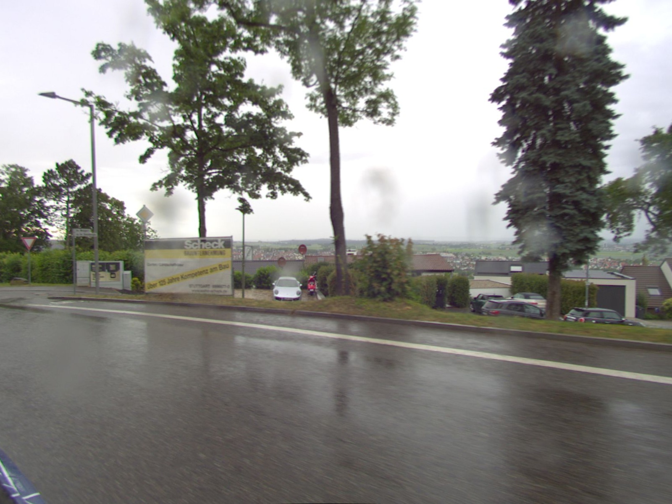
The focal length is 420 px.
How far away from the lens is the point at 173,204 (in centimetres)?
1423

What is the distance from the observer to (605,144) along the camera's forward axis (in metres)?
12.6

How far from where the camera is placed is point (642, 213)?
1719cm

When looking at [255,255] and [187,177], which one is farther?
[255,255]

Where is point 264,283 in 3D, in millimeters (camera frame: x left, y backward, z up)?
(5246, -30470, -2247)

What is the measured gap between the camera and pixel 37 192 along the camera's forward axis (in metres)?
63.8

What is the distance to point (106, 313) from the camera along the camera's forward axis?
35.3ft

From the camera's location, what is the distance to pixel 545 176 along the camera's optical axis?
12.4 meters

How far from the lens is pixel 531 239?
41.3 ft

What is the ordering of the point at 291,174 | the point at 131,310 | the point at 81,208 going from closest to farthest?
1. the point at 131,310
2. the point at 291,174
3. the point at 81,208

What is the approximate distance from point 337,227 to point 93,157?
41.9 ft

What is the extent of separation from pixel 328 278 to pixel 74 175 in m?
60.9

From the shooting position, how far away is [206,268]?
13105 mm

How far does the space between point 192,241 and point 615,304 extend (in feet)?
106

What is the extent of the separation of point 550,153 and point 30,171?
6882 centimetres

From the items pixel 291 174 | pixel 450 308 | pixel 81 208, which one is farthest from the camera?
pixel 81 208

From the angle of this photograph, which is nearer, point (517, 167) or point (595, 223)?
point (595, 223)

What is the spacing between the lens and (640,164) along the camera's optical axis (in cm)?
1444

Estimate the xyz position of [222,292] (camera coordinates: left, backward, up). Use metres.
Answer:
(3.52, -12.92, -1.20)

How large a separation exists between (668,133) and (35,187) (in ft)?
259

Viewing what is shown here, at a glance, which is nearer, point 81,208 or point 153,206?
point 153,206

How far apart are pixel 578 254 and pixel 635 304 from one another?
82.6 feet

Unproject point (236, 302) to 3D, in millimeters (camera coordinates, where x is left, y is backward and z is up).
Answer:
(2645, -11046, -1289)
